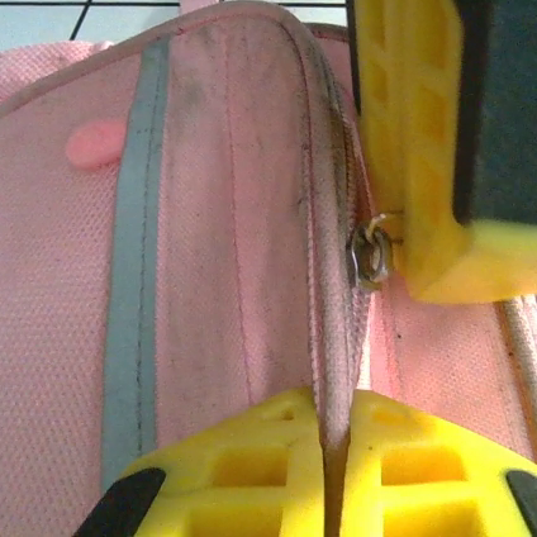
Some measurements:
Query: Scanning this image left to right, as in English, would you reach the zip slider after or before the centre?
(A) before (B) after
Result: (B) after
Query: Were the photo reflected across its horizontal midline, where would the zip slider end up, right or left?
(A) left (B) right
Result: (B) right
